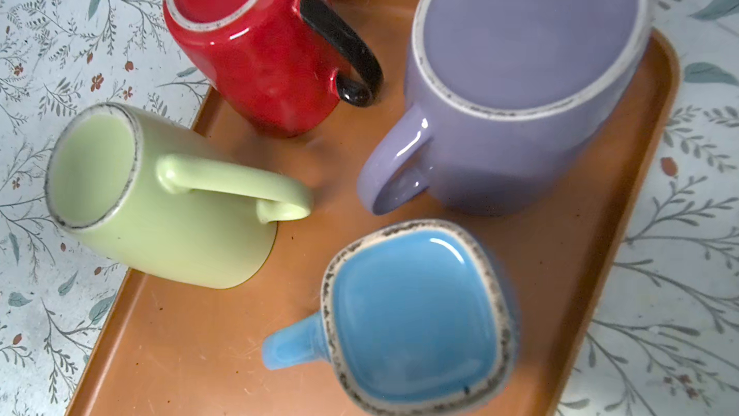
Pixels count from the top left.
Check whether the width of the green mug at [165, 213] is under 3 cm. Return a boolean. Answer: False
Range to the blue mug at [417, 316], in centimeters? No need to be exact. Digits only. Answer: 10
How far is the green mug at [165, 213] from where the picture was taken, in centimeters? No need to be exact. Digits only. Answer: 16
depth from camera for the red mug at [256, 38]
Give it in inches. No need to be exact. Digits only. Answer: 7
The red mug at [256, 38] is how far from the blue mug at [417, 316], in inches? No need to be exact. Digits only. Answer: 6
